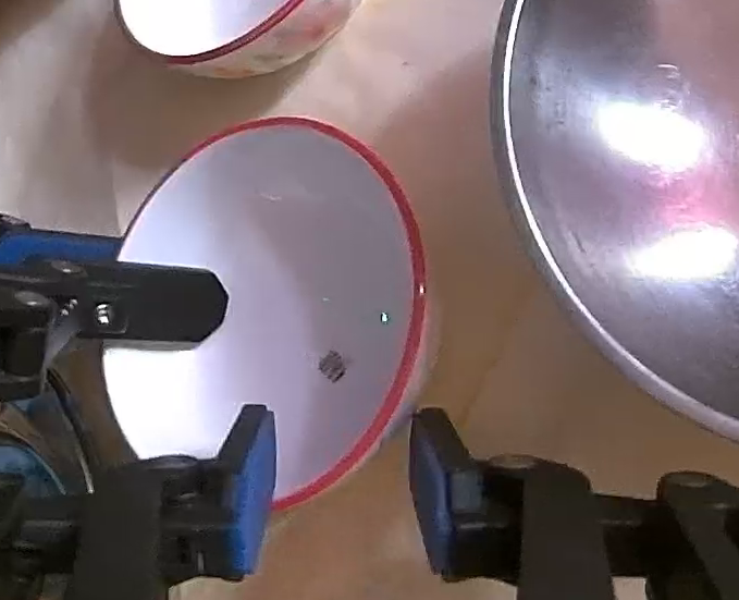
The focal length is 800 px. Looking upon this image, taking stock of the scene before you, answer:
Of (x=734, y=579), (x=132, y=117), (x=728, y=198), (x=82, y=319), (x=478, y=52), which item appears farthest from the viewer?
(x=132, y=117)

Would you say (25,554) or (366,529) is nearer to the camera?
(25,554)

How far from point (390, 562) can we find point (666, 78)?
0.120m

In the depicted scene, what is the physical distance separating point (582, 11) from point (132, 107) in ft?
0.559

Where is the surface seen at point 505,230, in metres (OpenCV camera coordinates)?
(0.031, -0.016, 0.185)

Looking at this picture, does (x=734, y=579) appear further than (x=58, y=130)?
No

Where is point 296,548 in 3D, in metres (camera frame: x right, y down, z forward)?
(-0.018, 0.061, 0.193)

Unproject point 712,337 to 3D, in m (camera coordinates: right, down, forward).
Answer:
(0.056, 0.007, 0.124)

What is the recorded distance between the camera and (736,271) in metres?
0.129

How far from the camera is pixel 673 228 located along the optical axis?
133 mm

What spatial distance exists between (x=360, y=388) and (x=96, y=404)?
8.6cm

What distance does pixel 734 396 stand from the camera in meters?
0.114

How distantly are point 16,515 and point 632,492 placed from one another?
0.396 feet

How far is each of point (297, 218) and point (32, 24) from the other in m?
0.192

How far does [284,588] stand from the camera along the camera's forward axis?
0.192m

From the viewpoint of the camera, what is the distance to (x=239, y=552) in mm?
95

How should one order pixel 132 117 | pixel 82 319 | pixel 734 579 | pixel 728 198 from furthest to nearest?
pixel 132 117 > pixel 82 319 > pixel 728 198 > pixel 734 579

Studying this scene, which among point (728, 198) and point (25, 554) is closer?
point (25, 554)

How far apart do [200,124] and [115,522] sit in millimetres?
180

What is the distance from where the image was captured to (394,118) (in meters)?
0.207

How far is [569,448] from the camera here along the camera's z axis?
16.6cm

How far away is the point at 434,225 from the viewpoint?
0.638 feet

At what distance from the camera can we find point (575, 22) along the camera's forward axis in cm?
13.8
